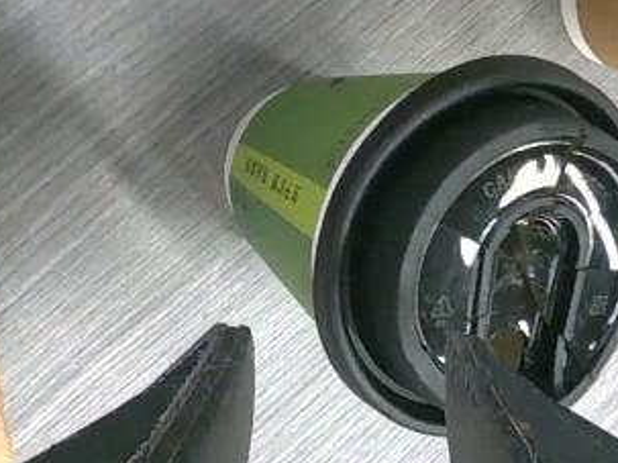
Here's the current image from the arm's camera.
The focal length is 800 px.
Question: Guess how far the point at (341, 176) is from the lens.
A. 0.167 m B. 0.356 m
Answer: A.

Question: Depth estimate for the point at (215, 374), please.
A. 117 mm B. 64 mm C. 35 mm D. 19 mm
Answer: A.

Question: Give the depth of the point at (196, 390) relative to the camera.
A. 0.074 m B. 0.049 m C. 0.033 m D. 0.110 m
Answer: D.

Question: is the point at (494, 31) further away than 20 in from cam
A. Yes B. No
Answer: B.

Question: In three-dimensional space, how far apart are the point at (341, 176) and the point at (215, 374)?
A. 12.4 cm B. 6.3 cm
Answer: B.

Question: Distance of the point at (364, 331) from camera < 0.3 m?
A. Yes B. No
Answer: A.

